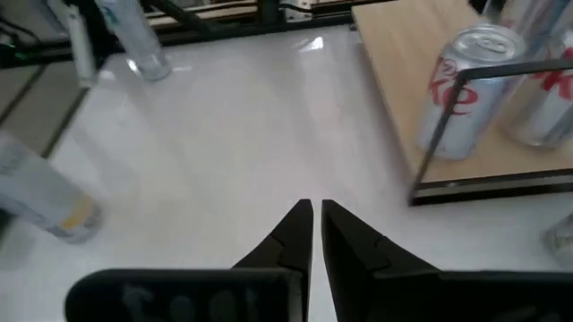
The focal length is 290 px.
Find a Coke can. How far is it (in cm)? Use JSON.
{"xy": [538, 121], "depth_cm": 28.6}
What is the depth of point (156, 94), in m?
0.53
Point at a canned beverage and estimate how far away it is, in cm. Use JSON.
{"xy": [42, 199], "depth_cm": 29.5}
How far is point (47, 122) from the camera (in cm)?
51.1
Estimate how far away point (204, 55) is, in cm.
58.8
